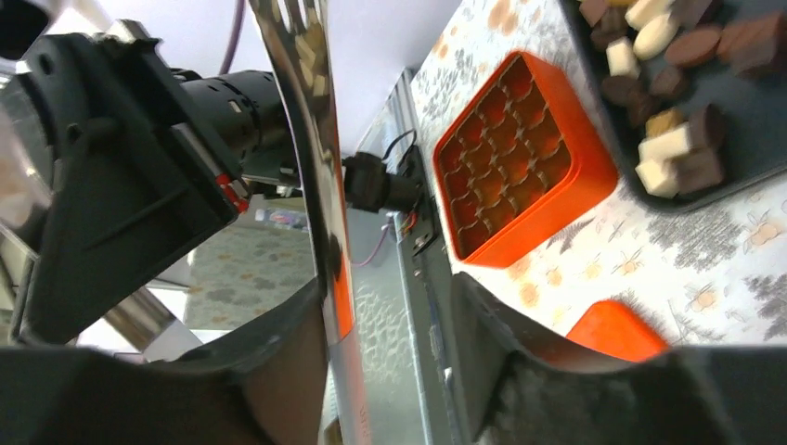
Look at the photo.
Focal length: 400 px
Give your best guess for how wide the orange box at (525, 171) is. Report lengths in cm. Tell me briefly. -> For the orange box at (525, 171), the width is 18.8 centimetres.
